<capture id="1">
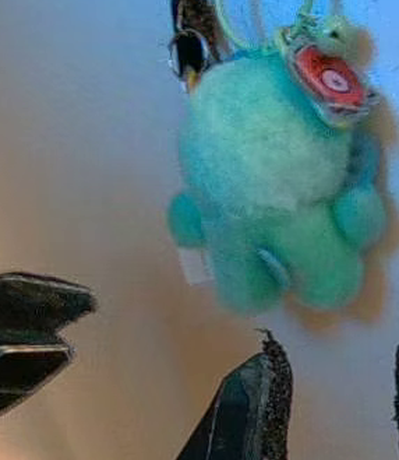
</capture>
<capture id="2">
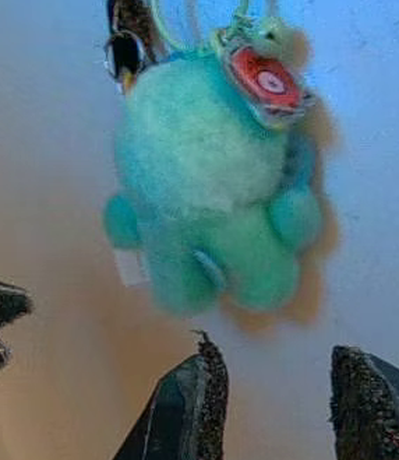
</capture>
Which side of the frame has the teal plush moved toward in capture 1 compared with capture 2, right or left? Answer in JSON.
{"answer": "right"}

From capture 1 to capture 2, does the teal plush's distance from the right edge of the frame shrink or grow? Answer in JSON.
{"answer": "grow"}

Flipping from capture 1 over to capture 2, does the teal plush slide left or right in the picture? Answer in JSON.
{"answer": "left"}

